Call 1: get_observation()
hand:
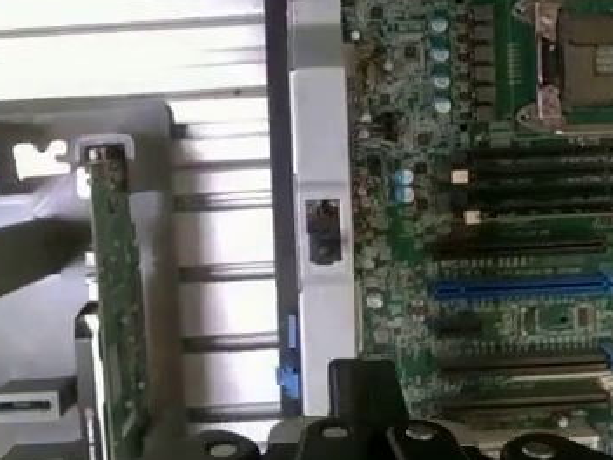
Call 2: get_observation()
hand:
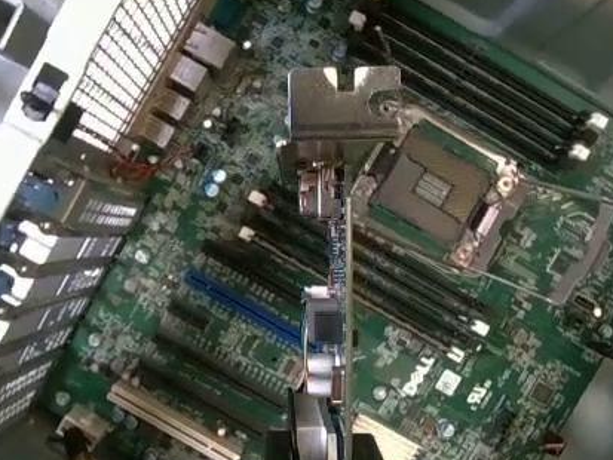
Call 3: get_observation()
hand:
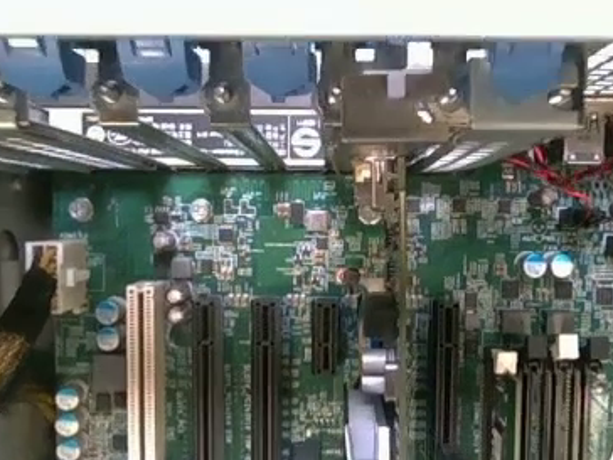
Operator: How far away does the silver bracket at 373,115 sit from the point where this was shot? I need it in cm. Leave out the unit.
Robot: 12.0
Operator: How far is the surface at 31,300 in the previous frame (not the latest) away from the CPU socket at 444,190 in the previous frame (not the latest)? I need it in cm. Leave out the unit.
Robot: 23.1
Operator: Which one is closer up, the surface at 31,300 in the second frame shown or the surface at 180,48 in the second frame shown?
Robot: surface at 31,300 in the second frame shown
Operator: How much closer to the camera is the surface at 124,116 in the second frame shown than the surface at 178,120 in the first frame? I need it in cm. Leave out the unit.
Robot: 8.5
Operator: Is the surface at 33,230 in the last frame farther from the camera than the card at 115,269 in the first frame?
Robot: No.
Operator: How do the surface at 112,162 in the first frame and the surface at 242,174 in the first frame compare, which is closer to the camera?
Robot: surface at 112,162 in the first frame
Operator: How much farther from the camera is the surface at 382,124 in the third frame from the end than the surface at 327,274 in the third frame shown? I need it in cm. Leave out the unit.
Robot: 12.1
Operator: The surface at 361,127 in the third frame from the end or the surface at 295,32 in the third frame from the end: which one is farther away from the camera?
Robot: surface at 361,127 in the third frame from the end
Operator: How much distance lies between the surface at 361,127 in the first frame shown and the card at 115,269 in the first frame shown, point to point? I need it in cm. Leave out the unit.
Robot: 14.0
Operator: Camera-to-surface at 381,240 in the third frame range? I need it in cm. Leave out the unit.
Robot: 23.0
